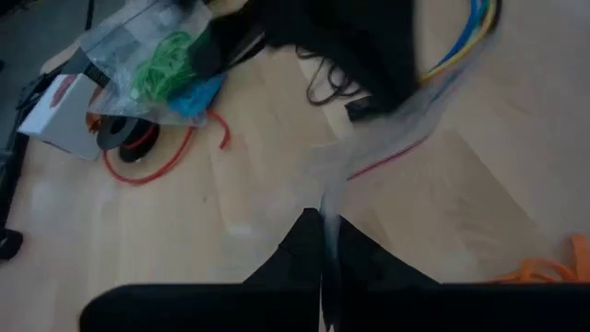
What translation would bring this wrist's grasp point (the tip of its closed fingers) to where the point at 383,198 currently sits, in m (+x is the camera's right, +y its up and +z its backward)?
(0.057, -0.004, -0.122)

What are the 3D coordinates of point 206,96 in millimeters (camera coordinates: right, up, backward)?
(-106, 84, -348)

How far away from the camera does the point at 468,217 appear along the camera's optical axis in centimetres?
20.3

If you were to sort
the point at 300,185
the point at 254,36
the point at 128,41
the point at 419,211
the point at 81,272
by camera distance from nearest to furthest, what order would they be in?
the point at 254,36
the point at 419,211
the point at 300,185
the point at 81,272
the point at 128,41

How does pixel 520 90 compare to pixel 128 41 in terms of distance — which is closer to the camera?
pixel 520 90

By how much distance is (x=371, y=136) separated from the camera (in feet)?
0.86

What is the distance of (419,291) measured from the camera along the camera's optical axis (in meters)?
0.04

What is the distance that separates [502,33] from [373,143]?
0.15 metres

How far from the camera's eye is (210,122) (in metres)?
0.35

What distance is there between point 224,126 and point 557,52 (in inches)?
12.03

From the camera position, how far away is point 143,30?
0.39m

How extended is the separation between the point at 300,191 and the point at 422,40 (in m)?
0.19

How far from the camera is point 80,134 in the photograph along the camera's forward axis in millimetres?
386

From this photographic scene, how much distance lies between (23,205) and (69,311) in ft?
0.74

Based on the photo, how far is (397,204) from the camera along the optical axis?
0.740 ft

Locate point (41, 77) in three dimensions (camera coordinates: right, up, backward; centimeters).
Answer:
(-48.3, 17.1, -55.7)

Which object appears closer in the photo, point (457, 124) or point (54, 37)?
point (457, 124)

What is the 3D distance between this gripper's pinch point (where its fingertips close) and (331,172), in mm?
152

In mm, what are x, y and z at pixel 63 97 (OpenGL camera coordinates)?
(-293, 89, -369)

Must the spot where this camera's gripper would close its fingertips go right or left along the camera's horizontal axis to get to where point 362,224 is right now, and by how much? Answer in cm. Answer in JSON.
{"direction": "right", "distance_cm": 4.0}

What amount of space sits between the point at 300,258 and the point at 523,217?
7.52 inches

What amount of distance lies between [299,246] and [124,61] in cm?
38.6

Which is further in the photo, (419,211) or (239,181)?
(239,181)

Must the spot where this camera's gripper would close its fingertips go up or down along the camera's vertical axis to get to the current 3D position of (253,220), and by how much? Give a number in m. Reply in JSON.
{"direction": "down", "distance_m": 0.028}

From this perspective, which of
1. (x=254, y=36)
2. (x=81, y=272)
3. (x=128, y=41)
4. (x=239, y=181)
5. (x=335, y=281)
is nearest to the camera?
(x=335, y=281)

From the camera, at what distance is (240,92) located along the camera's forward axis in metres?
0.35

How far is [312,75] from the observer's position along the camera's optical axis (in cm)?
32.1
